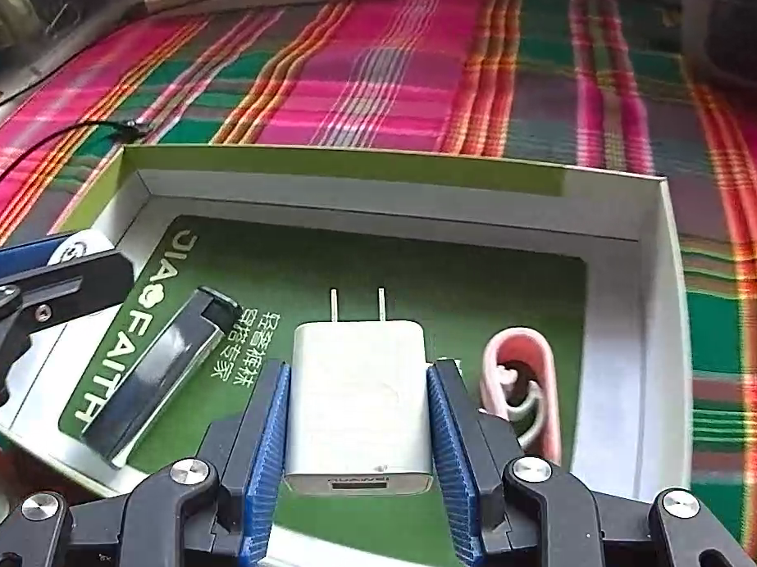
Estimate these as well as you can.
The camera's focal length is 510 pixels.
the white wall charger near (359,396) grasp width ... 0.031 m
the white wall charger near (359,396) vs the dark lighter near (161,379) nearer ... The white wall charger
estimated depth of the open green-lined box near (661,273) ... 0.146 m
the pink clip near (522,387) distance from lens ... 0.143 m
